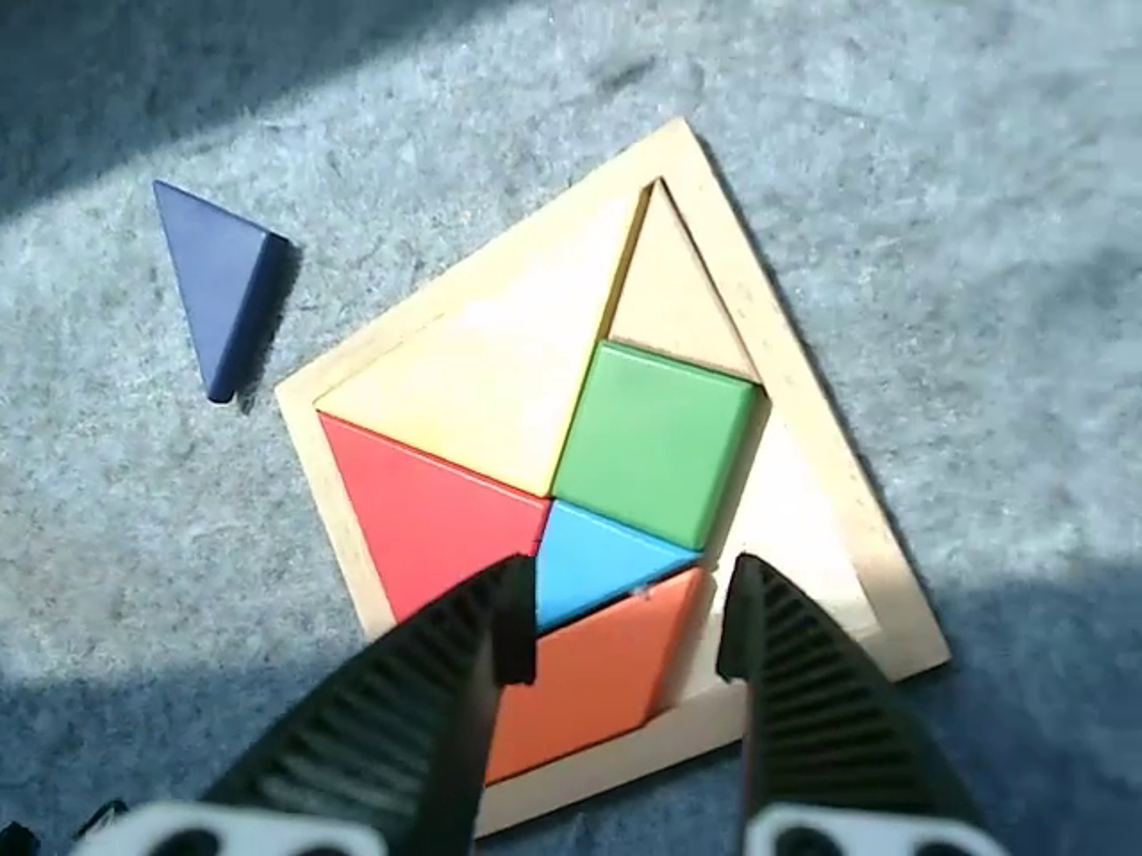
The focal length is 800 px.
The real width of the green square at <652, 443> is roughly 3.6 cm.
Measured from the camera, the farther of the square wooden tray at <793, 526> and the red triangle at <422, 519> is the red triangle.
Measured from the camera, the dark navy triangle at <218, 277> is 21.6 cm away.
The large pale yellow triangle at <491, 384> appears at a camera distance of 18.5 cm.
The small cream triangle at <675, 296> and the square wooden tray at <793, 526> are 5.4 cm apart.
